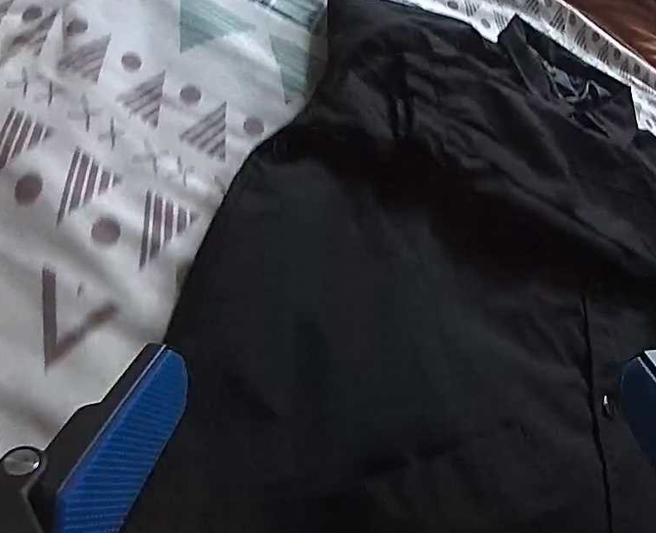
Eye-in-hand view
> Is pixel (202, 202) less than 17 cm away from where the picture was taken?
No.
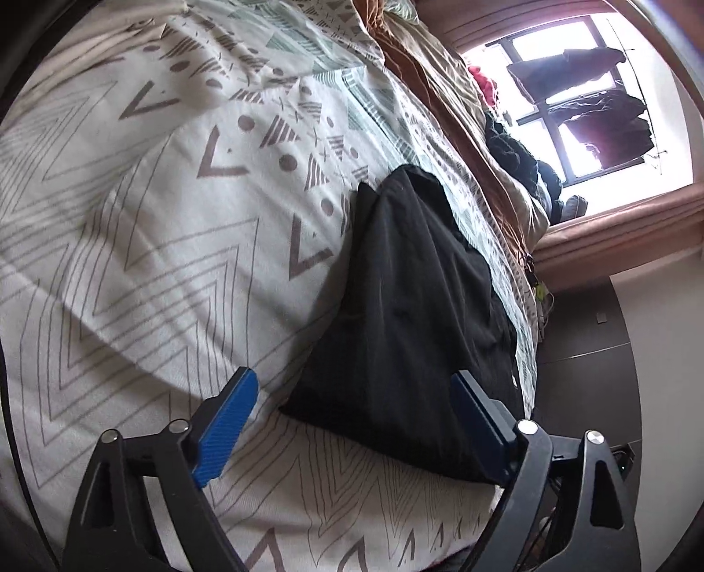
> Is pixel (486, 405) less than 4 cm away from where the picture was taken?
No.
